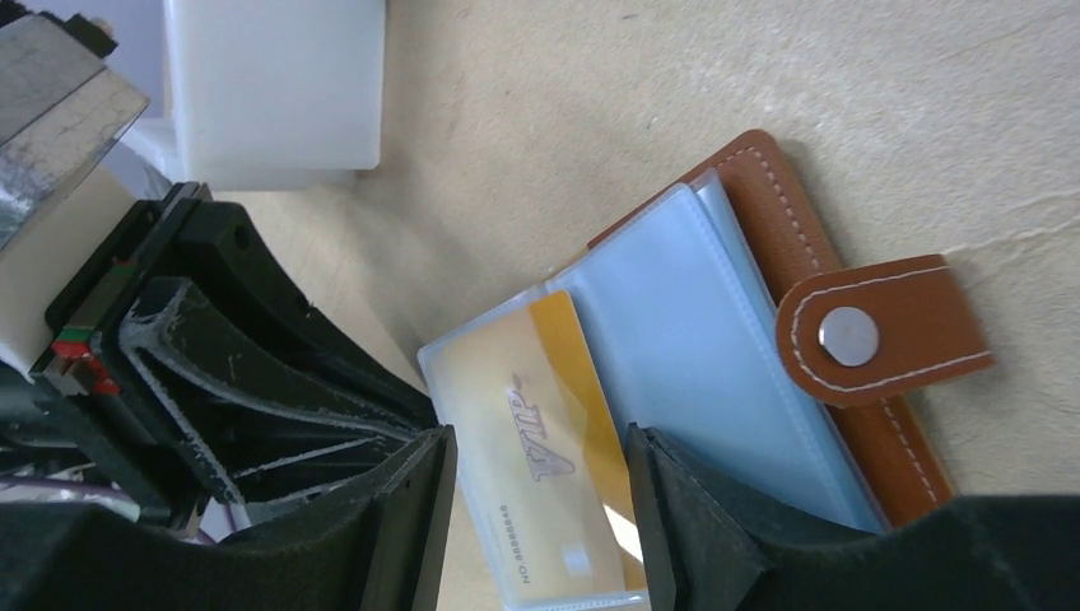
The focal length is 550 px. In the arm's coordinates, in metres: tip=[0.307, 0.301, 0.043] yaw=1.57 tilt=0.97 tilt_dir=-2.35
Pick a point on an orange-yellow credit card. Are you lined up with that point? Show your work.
Orange-yellow credit card: pixel (543, 428)
Where the gripper would land if lowered straight down: (567, 402)
Offset right in the image ~ -0.009 m
Offset up in the image ~ -0.009 m
Image right, in the arm's axes = (cos(yaw), sin(yaw)) = (cos(1.57), sin(1.57)) = (0.001, 1.000)
Image up, in the arm's axes = (-sin(yaw), cos(yaw)) = (-1.000, 0.001)
Move = offset right * image right + offset up * image up = -0.009 * (0.001, 1.000) + (-0.009) * (-1.000, 0.001) = (0.009, -0.009) m
New position = tip + move = (0.307, 0.301) + (0.009, -0.009) = (0.316, 0.292) m
Distance to move = sqrt(0.009**2 + (-0.009)**2) = 0.013 m
Lined up (within 0.02 m)? 0.013 < 0.02, so yes
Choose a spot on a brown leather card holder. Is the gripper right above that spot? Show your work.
Brown leather card holder: pixel (754, 163)
Where the gripper would land if lowered straight down: (567, 402)
Offset right in the image ~ 0.045 m
Offset up in the image ~ 0.063 m
Image right, in the arm's axes = (cos(yaw), sin(yaw)) = (cos(1.57), sin(1.57)) = (0.001, 1.000)
Image up, in the arm's axes = (-sin(yaw), cos(yaw)) = (-1.000, 0.001)
Move = offset right * image right + offset up * image up = 0.045 * (0.001, 1.000) + 0.063 * (-1.000, 0.001) = (-0.063, 0.045) m
New position = tip + move = (0.307, 0.301) + (-0.063, 0.045) = (0.244, 0.346) m
Distance to move = sqrt((-0.063)**2 + 0.045**2) = 0.077 m
Lined up (within 0.02 m)? 0.077 >= 0.02, so no
